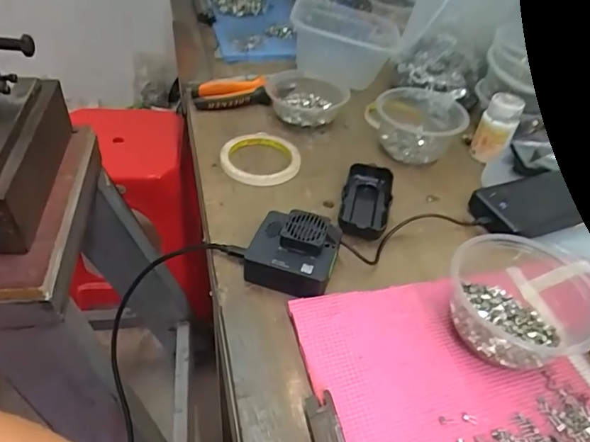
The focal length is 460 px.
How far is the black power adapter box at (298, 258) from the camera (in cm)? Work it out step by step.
Opposite edges: (246, 249), (330, 275)
Actual size ≈ 8.4 cm
Size in pixels = √((330 − 246)² + (275 − 249)²) = 88 px
Depth = focal length × actual size ÷ size in pixels = 460 × 8.4 ÷ 88 = 43.9 cm
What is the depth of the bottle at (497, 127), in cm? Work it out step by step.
Opposite edges: (513, 94), (479, 161)
Actual size ≈ 9.8 cm
Size in pixels = √((513 − 479)² + (161 − 94)²) = 75 px
Depth = focal length × actual size ÷ size in pixels = 460 × 9.8 ÷ 75 = 60.1 cm
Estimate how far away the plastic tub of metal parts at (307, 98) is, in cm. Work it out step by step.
Opposite edges: (264, 85), (338, 113)
Actual size ≈ 11.3 cm
Size in pixels = √((338 − 264)² + (113 − 85)²) = 79 px
Depth = focal length × actual size ÷ size in pixels = 460 × 11.3 ÷ 79 = 65.8 cm
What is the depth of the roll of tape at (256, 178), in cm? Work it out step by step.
Opposite edges: (219, 159), (300, 159)
Actual size ≈ 10.2 cm
Size in pixels = 300 − 219 = 81 px
Depth = focal length × actual size ÷ size in pixels = 460 × 10.2 ÷ 81 = 57.9 cm
